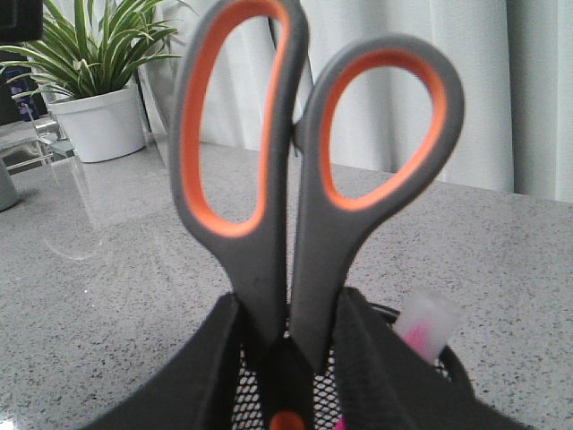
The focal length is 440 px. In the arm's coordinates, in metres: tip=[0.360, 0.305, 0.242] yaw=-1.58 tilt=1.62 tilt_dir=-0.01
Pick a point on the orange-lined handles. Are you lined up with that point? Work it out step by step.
Orange-lined handles: pixel (268, 224)
Spot straight below the gripper: (292, 324)
Offset right in the image ≈ 0.000 m
Offset up in the image ≈ -0.011 m, ignoring height (the point only appears above the landing spot because of the viewpoint)
Image right, in the arm's axes = (cos(yaw), sin(yaw)) = (cos(-1.58), sin(-1.58)) = (-0.009, -1.000)
Image up, in the arm's axes = (-sin(yaw), cos(yaw)) = (1.000, -0.009)
Move = offset right * image right + offset up * image up = 0.000 * (-0.009, -1.000) + (-0.011) * (1.000, -0.009) = (-0.011, 0.000) m
New position = tip + move = (0.360, 0.305) + (-0.011, 0.000) = (0.349, 0.305) m
Distance to move = sqrt((-0.011)^2 + 0.000^2) = 0.011 m
Lined up (within 0.02 m)? 0.011 < 0.02, so yes
